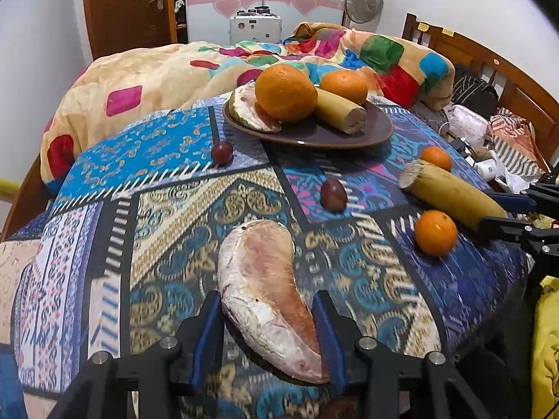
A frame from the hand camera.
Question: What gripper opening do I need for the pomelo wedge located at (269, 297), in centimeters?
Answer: 3.4 cm

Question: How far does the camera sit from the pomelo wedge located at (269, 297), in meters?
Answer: 0.105 m

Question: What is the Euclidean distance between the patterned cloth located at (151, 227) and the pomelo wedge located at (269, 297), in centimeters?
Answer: 10.8 cm

